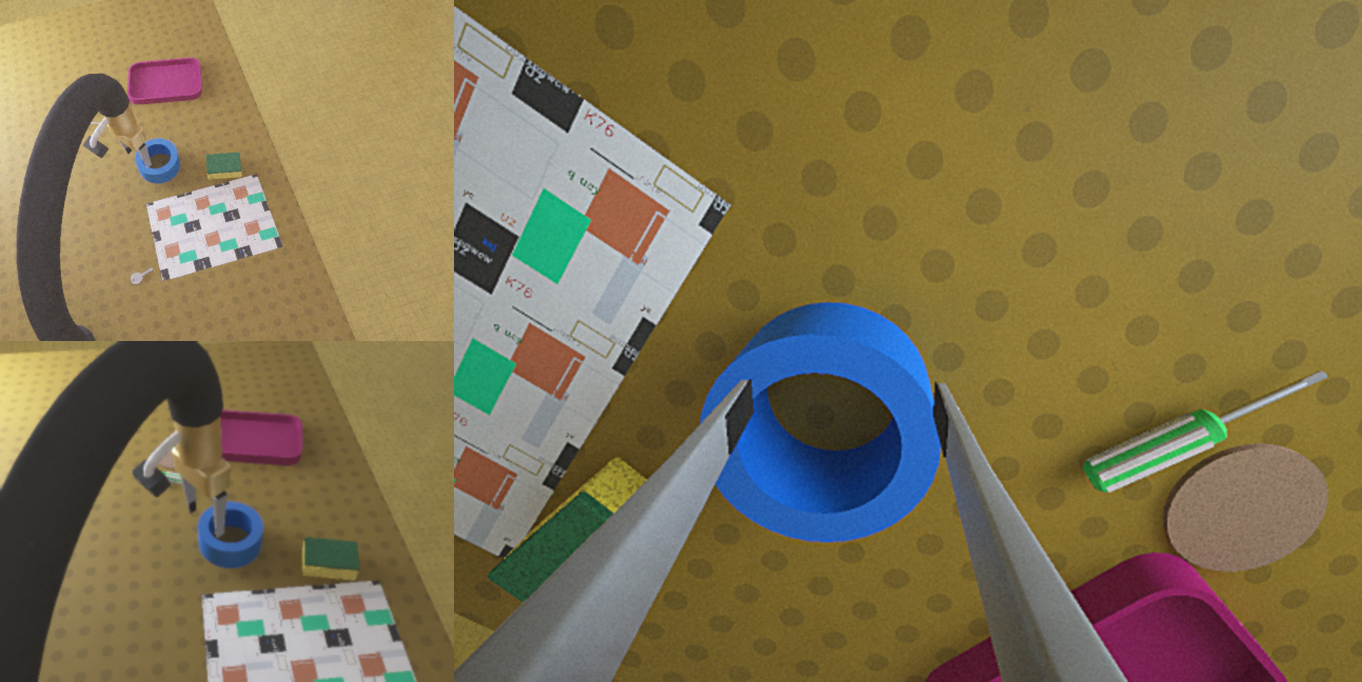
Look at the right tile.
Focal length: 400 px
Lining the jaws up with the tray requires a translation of 19.9 cm right and 22.8 cm down.
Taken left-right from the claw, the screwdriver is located 17.2 cm right.
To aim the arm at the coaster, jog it 23.6 cm right and 11.2 cm down.
